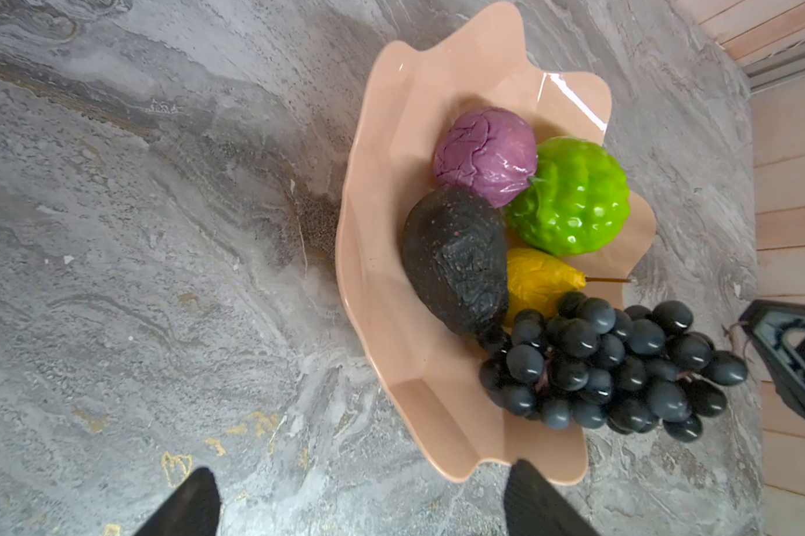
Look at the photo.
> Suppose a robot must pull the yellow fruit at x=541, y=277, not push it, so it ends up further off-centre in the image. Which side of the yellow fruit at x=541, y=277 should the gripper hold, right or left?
Right
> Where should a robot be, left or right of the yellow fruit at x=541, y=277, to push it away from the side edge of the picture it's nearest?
Right
